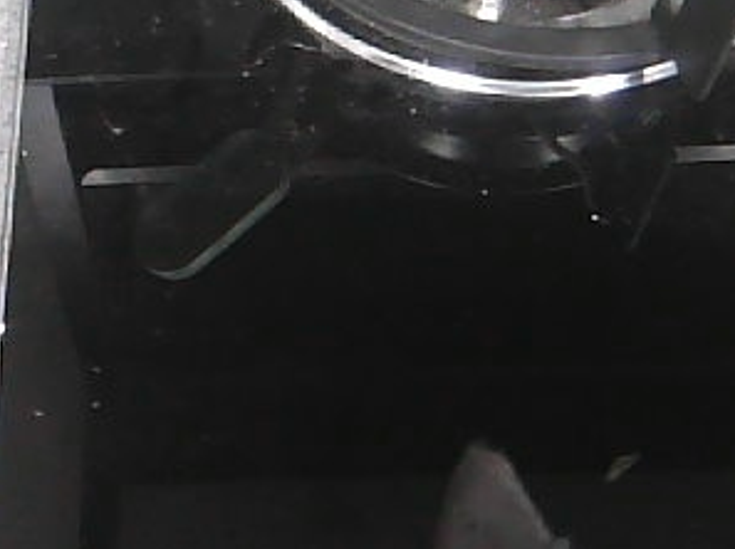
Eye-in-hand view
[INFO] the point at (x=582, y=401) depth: 11.6 inches
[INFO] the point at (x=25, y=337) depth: 11.6 inches
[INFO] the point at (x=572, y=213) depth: 12.7 inches
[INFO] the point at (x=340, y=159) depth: 12.9 inches
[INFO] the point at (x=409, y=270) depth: 12.2 inches
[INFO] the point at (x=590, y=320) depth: 12.0 inches
